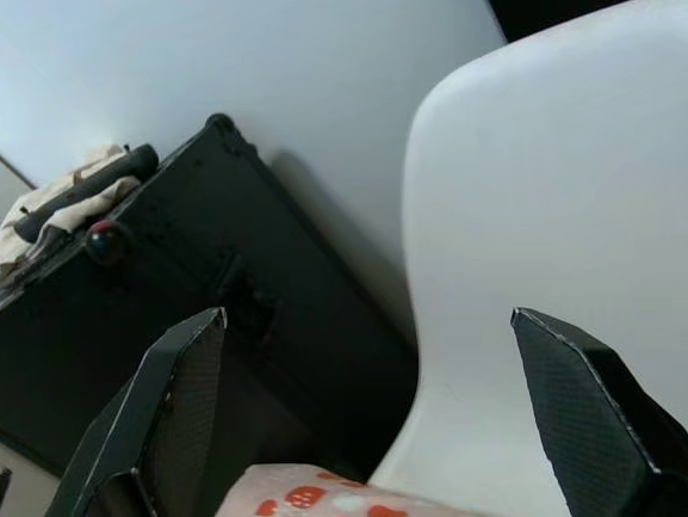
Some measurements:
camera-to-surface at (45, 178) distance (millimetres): 913
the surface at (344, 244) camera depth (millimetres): 898
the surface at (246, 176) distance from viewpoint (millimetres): 806
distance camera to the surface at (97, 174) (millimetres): 736
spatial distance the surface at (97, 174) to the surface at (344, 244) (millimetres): 428
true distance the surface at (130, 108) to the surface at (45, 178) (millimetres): 263
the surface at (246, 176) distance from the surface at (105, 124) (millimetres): 267
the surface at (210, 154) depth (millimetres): 734
